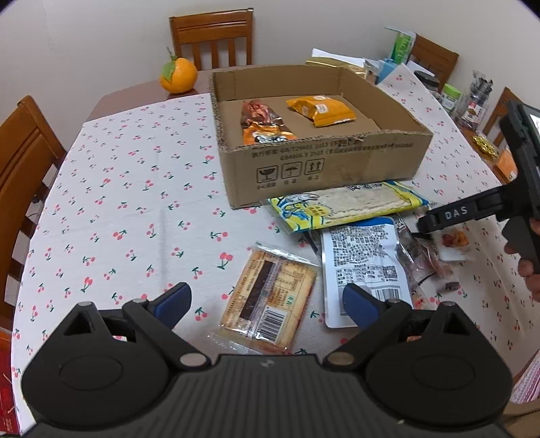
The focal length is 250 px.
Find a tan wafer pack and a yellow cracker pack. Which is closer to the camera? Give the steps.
Tan wafer pack: pixel (270, 296), depth ≈ 19.1 cm
Yellow cracker pack: pixel (347, 204), depth ≈ 24.0 cm
Compare the depths: 19.1 < 24.0
Answer: tan wafer pack
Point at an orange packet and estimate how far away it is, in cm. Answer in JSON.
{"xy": [321, 110], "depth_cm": 32.8}
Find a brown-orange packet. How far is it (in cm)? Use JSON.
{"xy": [261, 124], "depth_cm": 29.6}
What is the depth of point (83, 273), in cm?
21.2
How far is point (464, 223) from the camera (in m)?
0.265
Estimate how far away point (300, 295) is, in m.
0.193
